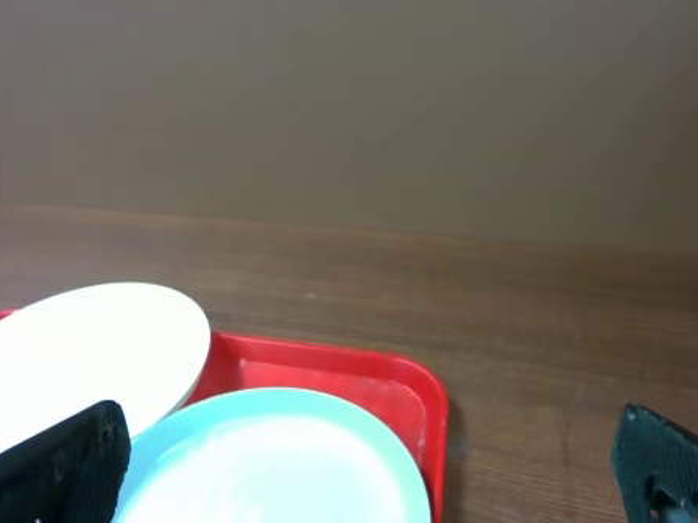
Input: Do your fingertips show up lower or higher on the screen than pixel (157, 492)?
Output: higher
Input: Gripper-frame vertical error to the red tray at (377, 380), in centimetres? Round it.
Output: 18 centimetres down
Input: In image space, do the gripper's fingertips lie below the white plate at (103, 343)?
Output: yes
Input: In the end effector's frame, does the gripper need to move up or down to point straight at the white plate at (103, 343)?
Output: down
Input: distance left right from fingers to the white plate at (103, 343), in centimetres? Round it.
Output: 22 centimetres left
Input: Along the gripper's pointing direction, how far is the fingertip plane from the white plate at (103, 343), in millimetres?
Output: 262 millimetres
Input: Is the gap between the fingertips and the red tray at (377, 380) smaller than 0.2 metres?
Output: no
